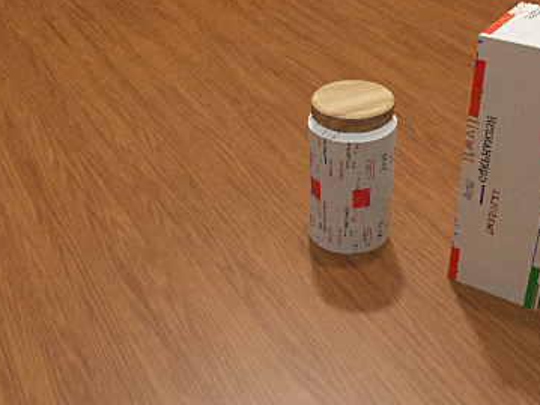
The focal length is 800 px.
> For this image, is the camera closer to the spot at [426, 179] or not, when compared with the box at [531, 148]? (yes/no)
No
> Estimate how far from the lens the jar at [351, 166] is. In centimeters, please. Roughly is fine. Write numbers in words.
Sixty centimetres
> Compute the depth of the spot at [337, 92] in camera coordinates. In centimeters, please. Roughly is fine. Write numbers in words.
Sixty-two centimetres
> Which one is closer up, the spot at [477, 262] or the spot at [530, 59]?
The spot at [530, 59]
> In this picture, how far from the camera is the spot at [453, 161] in centimeters? Roughly is fine. Write numbers in words.
Seventy-eight centimetres
> I need to know if the spot at [537, 249] is closer than 100 centimetres to the camera. (yes/no)
Yes
> How far does the camera sit from the spot at [349, 172] in centimeters? Roughly is fine. Write numbers in words.
Sixty-one centimetres
> How far apart, point to point, are the spot at [426, 179] and the box at [531, 148] in centimeters? Roughly is fine. Write numbers in words.
Twenty-two centimetres
